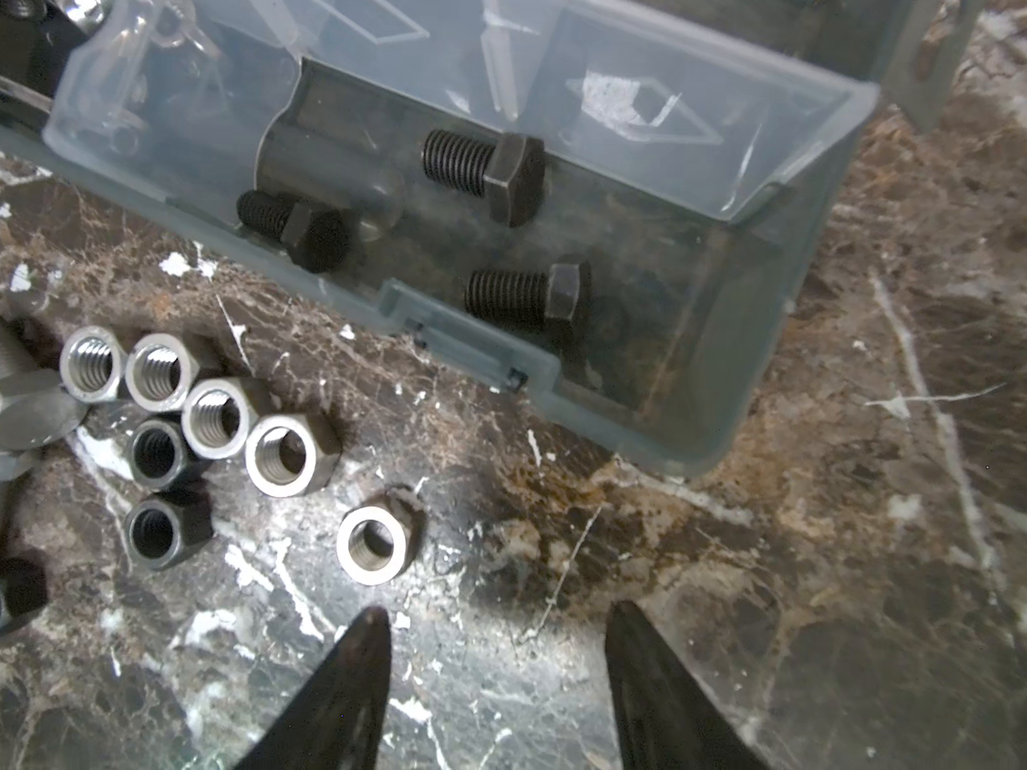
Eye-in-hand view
Is the silver bolt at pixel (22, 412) found to the left or right of the hex nut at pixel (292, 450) in this wrist-cam image? Format: JSON
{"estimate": "left"}
Based on the photo, is the hex nut too wide to grip with fingers that open to 4 centimetres? Format: JSON
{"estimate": false}
